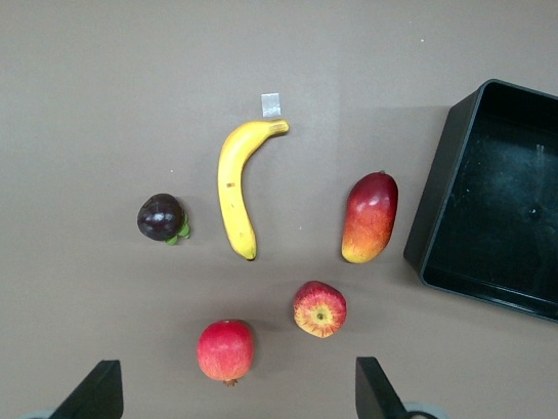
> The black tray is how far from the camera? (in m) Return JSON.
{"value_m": 0.541}
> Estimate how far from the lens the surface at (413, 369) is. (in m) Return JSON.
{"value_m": 0.567}
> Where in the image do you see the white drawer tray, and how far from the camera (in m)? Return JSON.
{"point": null, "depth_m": null}
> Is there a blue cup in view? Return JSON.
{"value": false}
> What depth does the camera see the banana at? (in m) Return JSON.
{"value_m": 0.509}
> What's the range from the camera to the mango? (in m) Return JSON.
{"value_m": 0.491}
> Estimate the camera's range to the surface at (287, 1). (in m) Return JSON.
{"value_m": 0.520}
